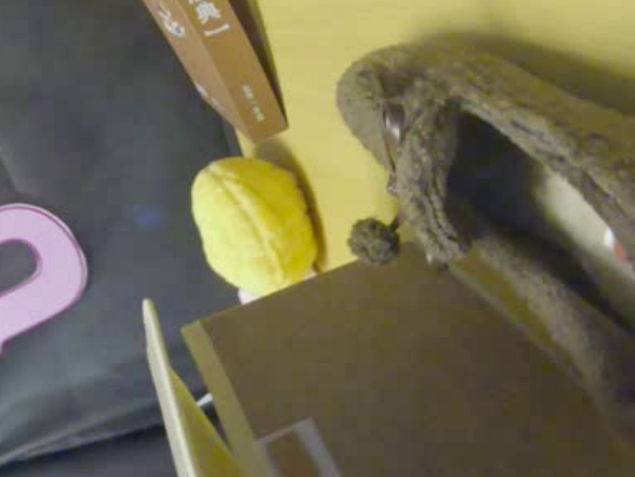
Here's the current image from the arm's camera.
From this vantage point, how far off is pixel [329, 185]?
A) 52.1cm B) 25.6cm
A
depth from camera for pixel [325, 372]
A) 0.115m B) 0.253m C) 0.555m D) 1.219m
B
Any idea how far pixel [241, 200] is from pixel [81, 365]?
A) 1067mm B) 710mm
B
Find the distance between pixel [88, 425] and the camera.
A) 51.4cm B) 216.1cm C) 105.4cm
C
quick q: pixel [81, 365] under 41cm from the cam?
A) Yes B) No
B
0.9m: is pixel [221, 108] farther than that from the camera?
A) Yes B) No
B
